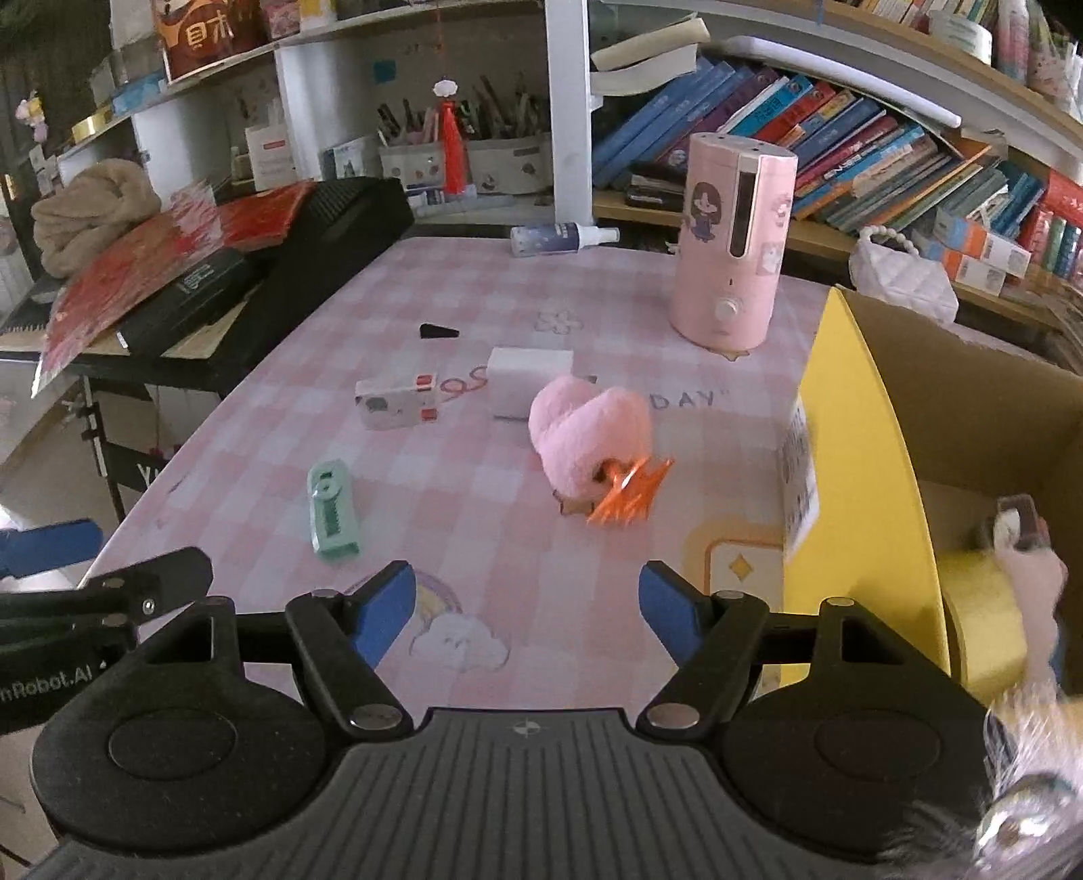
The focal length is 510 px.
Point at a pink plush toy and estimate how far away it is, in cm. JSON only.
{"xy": [588, 435], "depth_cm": 24.5}
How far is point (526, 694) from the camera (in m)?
0.201
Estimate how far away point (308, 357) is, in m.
0.399
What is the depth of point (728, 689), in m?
0.062
